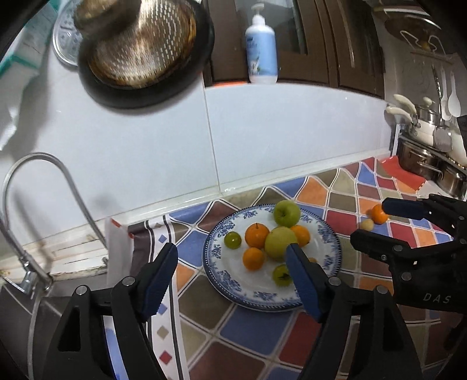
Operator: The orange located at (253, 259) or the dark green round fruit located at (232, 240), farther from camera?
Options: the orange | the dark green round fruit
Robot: the dark green round fruit
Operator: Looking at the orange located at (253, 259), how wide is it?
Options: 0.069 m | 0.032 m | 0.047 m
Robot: 0.032 m
